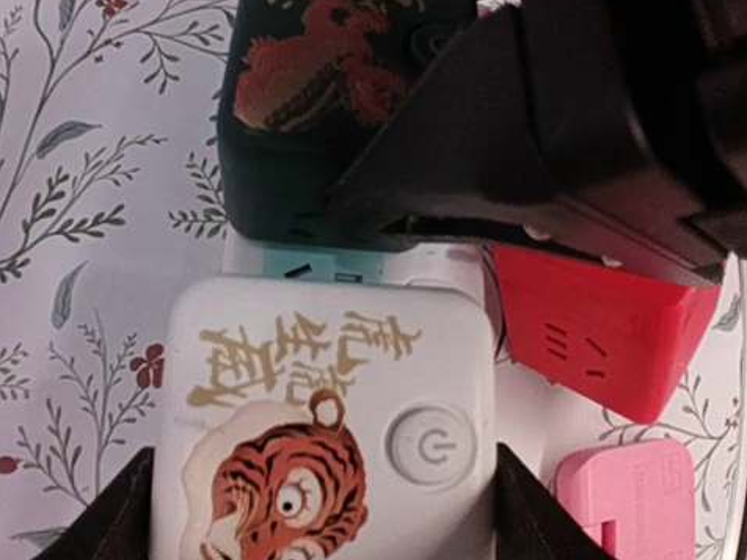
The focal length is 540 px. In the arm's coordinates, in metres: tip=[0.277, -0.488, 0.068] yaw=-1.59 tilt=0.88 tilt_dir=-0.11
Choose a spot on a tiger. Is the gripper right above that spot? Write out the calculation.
Tiger: pixel (291, 483)
Spot straight below the gripper: (321, 479)
Gap right in the image ≈ -0.007 m
Gap up in the image ≈ 0.001 m
Image right, in the arm's axes = (cos(yaw), sin(yaw)) = (cos(-1.59), sin(-1.59)) = (-0.019, -1.000)
Image up, in the arm's axes = (-sin(yaw), cos(yaw)) = (1.000, -0.019)
Move = gap right × image right + gap up × image up = -0.007 × (-0.019, -1.000) + 0.001 × (1.000, -0.019) = (0.001, 0.007) m
New position = tip + move = (0.277, -0.488) + (0.001, 0.007) = (0.278, -0.481) m
Distance to move = √(0.001² + 0.007²) = 0.007 m
Lined up (within 0.02 m)? 0.007 < 0.02, so yes
